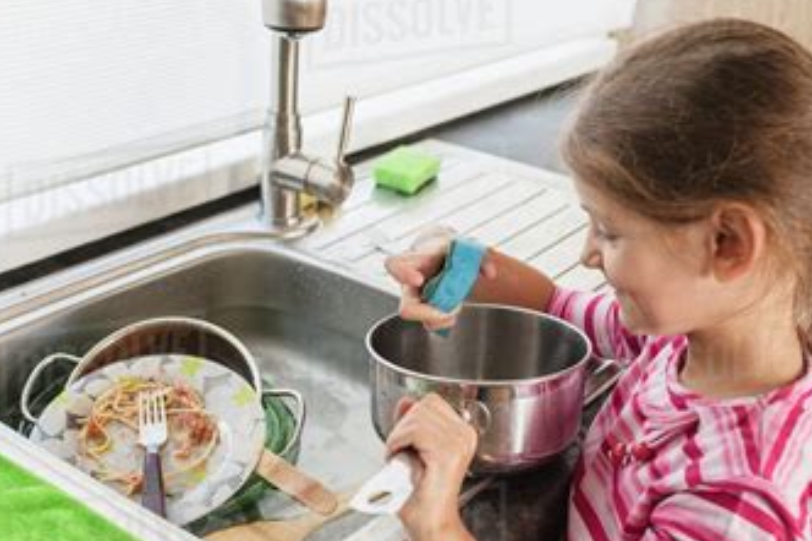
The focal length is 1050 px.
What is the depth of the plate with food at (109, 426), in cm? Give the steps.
Edge pixels: (66, 386), (247, 482)
Actual span ≈ 19.7 cm
Span in pixels = √((247 - 66)² + (482 - 386)²) = 205 px
Depth = focal length · actual span / span in pixels = 1050 · 19.7 / 205 = 100.9 cm
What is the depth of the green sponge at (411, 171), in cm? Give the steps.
Edge pixels: (372, 169), (440, 169)
Actual span ≈ 9.6 cm
Span in pixels = 440 - 372 = 68 px
Depth = focal length · actual span / span in pixels = 1050 · 9.6 / 68 = 148.2 cm
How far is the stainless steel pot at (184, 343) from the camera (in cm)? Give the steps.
Edge pixels: (28, 374), (307, 411)
Actual span ≈ 30.3 cm
Span in pixels = √((307 - 28)² + (411 - 374)²) = 281 px
Depth = focal length · actual span / span in pixels = 1050 · 30.3 / 281 = 113.2 cm
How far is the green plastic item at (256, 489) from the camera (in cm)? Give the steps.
Edge pixels: (281, 388), (202, 535)
Actual span ≈ 16.8 cm
Span in pixels = √((281 - 202)² + (535 - 388)²) = 167 px
Depth = focal length · actual span / span in pixels = 1050 · 16.8 / 167 = 105.6 cm
